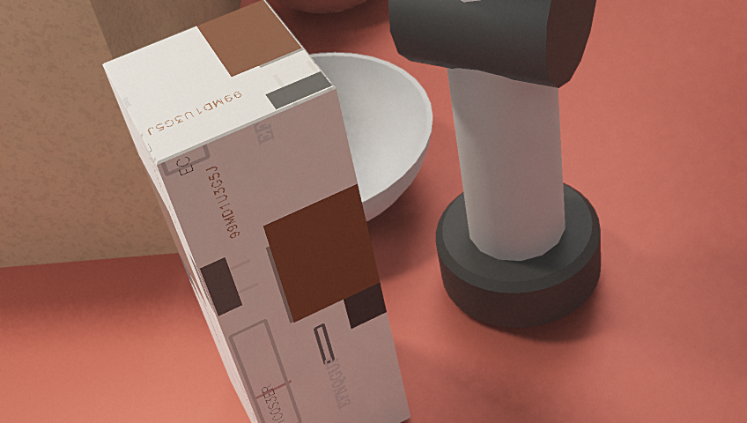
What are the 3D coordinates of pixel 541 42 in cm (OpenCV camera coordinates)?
(6.6, -6.7, 44.1)

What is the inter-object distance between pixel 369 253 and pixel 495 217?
100 millimetres

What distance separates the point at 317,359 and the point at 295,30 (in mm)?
362

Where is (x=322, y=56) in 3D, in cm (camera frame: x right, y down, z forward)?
(-3.1, -9.5, 68.4)

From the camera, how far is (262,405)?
487 mm

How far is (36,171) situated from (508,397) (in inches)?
11.01

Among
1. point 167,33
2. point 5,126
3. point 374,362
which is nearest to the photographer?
point 374,362

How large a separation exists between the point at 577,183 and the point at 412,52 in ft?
0.638

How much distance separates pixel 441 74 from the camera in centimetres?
72.8

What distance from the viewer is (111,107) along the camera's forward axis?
0.572 metres

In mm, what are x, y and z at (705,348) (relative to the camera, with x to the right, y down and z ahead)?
(161, 67, 544)

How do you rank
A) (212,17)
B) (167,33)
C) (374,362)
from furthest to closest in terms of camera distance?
1. (212,17)
2. (167,33)
3. (374,362)

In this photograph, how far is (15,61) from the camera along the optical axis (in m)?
0.553

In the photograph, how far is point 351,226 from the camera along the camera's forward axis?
445mm

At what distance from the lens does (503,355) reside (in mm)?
560

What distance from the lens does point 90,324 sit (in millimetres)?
619

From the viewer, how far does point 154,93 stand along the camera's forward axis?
413 mm

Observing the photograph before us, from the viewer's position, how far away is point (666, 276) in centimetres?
58.0

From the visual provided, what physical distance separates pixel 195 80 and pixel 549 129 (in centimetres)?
17.3

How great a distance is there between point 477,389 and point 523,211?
0.091m

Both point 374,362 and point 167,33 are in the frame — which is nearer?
point 374,362
